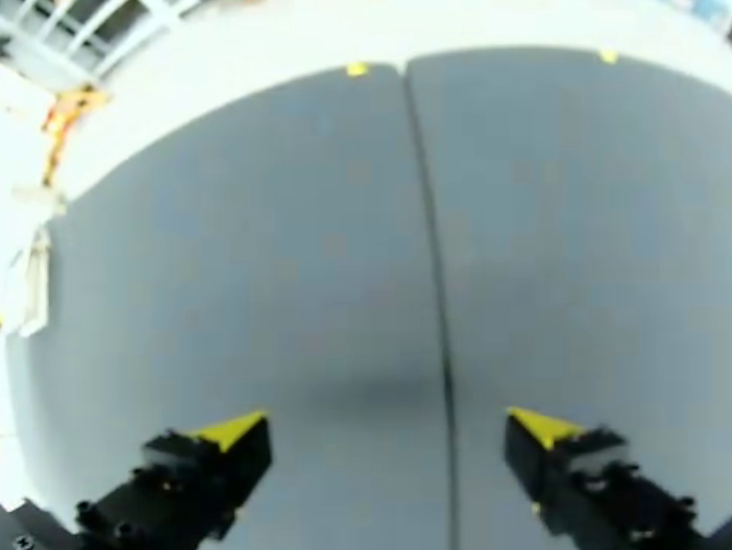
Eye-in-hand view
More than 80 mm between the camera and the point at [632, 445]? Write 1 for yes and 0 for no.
1
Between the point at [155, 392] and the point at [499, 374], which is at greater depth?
point at [155, 392]
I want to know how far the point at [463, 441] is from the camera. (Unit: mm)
193
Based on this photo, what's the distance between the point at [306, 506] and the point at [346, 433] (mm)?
80
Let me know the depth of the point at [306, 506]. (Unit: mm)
210
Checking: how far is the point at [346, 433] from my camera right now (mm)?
214
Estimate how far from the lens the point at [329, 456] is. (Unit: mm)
213
